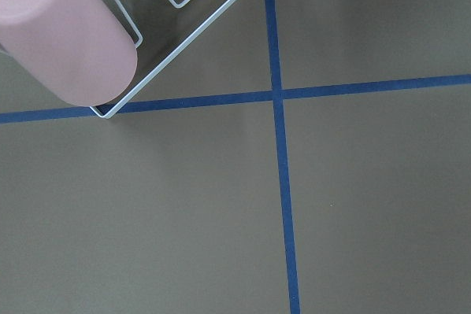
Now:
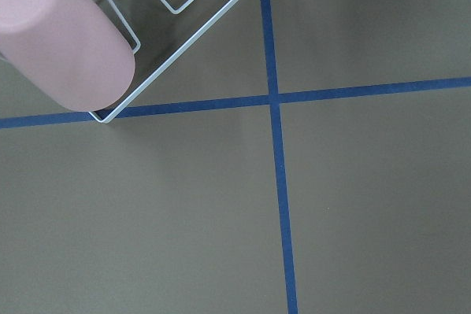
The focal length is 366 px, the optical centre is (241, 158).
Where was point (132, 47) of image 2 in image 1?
[134, 41]
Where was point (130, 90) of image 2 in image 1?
[132, 85]
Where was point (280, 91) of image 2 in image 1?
[283, 87]
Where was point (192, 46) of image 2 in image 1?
[195, 41]
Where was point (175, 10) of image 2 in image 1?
[177, 4]
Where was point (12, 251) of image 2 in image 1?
[12, 247]
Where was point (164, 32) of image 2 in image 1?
[166, 27]
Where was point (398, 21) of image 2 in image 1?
[403, 17]
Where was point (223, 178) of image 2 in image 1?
[225, 174]
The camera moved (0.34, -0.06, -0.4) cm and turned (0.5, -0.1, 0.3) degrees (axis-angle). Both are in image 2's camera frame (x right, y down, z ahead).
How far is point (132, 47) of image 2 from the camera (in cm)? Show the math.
In image 1: (134, 41)
Lens distortion: small
Without the rotation = (134, 41) rotated by (-0.5, 0.1, -0.3) degrees = (134, 45)
Parallax in x = 134 - 132 = 2 px, too small to triangulate
Estimated depth ≈ 36.4 cm
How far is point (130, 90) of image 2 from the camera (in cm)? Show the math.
In image 1: (132, 85)
Lens distortion: small
Without the rotation = (132, 85) rotated by (-0.5, 0.1, -0.3) degrees = (133, 89)
Parallax in x = 133 - 130 = 3 px, too small to triangulate
Estimated depth ≈ 36.5 cm
